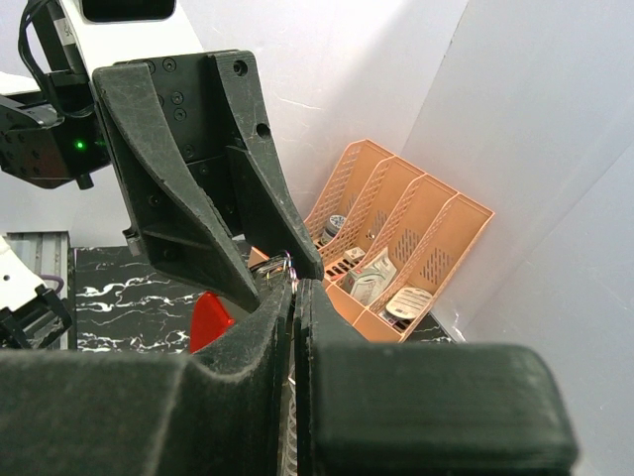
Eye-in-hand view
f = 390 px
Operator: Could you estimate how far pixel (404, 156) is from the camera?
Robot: approximately 0.991 metres
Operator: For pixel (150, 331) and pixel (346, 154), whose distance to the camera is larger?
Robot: pixel (346, 154)
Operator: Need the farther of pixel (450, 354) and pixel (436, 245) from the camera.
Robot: pixel (436, 245)
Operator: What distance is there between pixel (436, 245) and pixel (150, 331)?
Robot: approximately 0.604 metres
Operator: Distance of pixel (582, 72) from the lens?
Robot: approximately 0.645 metres
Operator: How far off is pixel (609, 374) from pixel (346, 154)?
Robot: approximately 0.619 metres
